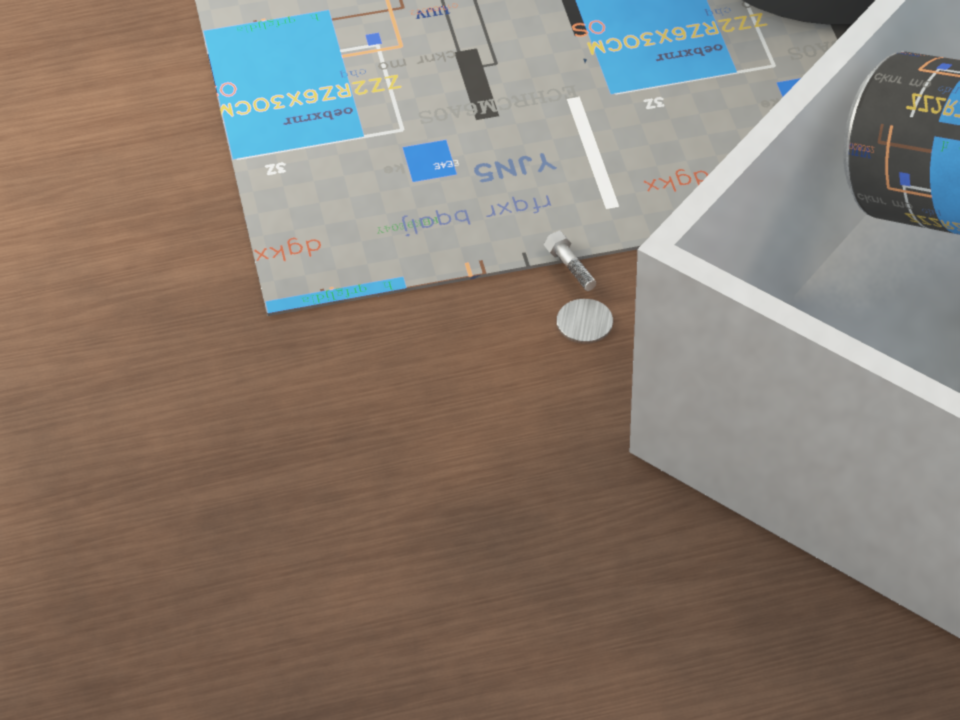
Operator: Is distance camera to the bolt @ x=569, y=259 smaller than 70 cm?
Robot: no
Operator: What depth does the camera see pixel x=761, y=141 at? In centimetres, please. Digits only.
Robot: 96.9
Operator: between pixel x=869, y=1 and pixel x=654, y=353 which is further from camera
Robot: pixel x=869, y=1
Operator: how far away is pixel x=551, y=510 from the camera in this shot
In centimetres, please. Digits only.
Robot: 101.1
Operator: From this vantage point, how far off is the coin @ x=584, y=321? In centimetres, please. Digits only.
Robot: 107.2
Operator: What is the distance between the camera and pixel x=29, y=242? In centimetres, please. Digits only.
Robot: 111.0
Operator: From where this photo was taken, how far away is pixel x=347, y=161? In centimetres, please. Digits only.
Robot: 113.5
